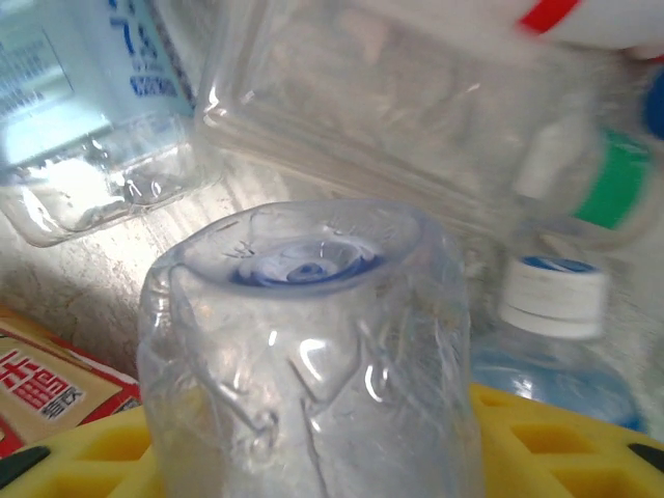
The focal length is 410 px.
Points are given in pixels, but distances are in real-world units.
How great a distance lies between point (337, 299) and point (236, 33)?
0.13 meters

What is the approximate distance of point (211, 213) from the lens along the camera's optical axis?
163 mm

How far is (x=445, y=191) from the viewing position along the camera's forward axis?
165mm

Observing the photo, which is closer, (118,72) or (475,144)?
(118,72)

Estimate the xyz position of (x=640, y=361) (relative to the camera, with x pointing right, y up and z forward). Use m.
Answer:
(0.141, -0.051, 0.184)

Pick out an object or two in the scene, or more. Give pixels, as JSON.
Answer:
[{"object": "clear bottle", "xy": [312, 354]}]

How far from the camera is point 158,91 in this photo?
0.11m

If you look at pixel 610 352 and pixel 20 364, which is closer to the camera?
pixel 20 364

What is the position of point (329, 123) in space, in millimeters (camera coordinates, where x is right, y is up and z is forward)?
(-2, 49, 158)

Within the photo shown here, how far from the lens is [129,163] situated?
0.10 meters

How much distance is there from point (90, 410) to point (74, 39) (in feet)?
0.35

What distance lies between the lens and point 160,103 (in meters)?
0.11

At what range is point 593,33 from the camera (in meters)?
0.13

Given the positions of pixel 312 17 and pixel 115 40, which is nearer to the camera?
pixel 115 40

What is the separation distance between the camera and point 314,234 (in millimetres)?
85

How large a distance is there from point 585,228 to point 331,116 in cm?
9.8

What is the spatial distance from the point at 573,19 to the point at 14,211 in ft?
0.57

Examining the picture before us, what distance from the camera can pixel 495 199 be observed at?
166 mm
